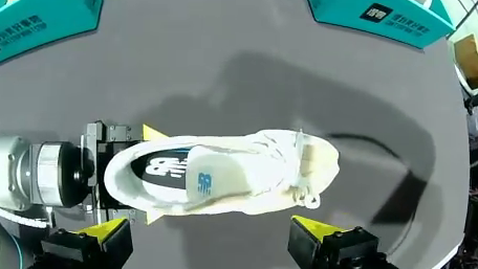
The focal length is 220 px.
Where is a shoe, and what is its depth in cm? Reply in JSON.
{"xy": [264, 172], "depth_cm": 23.3}
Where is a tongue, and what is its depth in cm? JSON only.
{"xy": [218, 173], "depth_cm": 22.3}
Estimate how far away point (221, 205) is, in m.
0.223
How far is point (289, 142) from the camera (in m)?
0.239
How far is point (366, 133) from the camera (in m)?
0.318
